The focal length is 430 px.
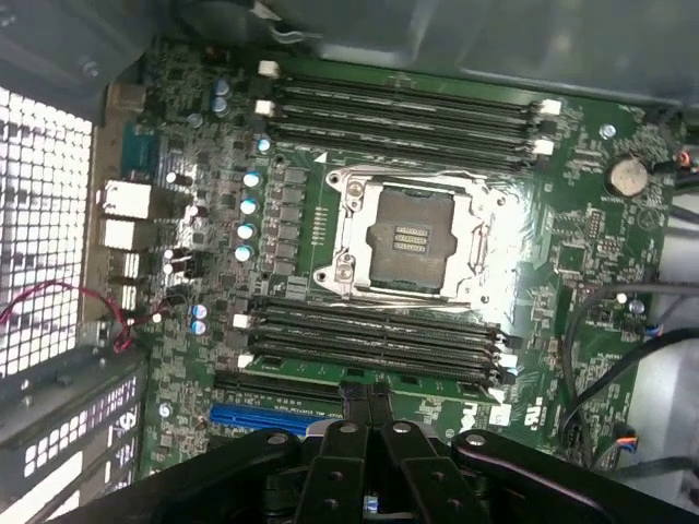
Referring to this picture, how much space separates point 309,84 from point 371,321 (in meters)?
0.136

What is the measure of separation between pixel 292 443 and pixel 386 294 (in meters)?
0.152

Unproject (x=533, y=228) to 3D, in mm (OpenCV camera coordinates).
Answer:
(105, -22, 243)

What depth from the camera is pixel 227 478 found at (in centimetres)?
8.6

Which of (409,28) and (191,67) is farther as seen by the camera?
(191,67)

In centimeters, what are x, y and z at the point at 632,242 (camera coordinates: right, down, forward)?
(16.2, -1.4, 24.3)

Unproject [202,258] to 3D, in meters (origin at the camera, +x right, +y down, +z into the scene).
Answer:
(-0.084, -0.005, 0.248)

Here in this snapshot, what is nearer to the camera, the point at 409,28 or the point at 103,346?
the point at 409,28

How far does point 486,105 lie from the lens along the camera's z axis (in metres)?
0.234

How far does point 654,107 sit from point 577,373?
0.155m

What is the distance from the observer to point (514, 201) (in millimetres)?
241

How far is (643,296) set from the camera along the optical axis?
0.242 meters

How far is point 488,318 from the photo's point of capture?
0.247 m

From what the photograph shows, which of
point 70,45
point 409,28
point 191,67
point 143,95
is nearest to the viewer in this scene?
point 70,45

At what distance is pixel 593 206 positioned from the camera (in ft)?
0.791

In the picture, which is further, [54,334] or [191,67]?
[191,67]

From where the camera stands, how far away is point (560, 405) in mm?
252

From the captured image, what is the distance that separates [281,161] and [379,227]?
67 mm

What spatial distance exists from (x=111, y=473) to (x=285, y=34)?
0.249 meters

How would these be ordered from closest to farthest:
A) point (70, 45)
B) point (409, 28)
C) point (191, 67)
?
point (70, 45)
point (409, 28)
point (191, 67)

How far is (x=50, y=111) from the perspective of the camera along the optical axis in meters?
0.177

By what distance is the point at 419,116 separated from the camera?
23.5 centimetres

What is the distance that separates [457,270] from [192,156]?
16.3 cm
